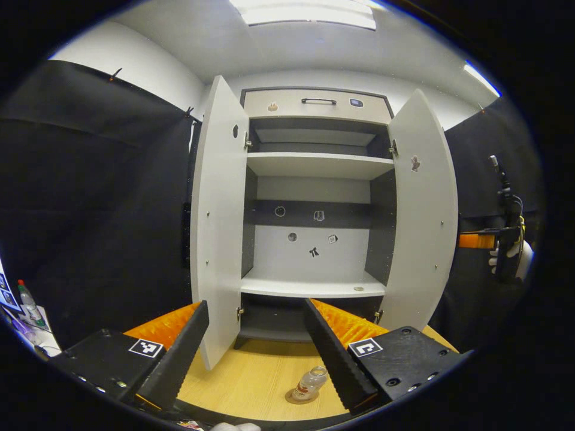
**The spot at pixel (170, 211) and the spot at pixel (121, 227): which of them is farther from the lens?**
The spot at pixel (170, 211) is the farther one.

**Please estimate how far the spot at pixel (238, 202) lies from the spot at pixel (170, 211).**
Best guess: 69.4 cm.

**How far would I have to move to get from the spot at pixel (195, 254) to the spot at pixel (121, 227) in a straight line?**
That's roughly 67.7 cm.

